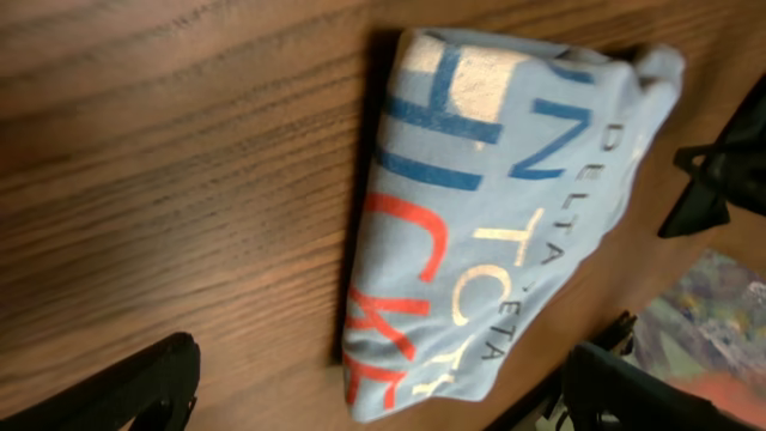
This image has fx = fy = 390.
Q: how to center the jaws on the grey fabric garment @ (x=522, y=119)? left or right, up or down, how much
Round it. Use a full sentence.
A: Pointing the fingers straight at the grey fabric garment calls for a shift of 6 cm to the right and 4 cm up.
Q: Robot self-check: advance 5 cm in gripper direction; still short of the grey fabric garment? True or false?
A: True
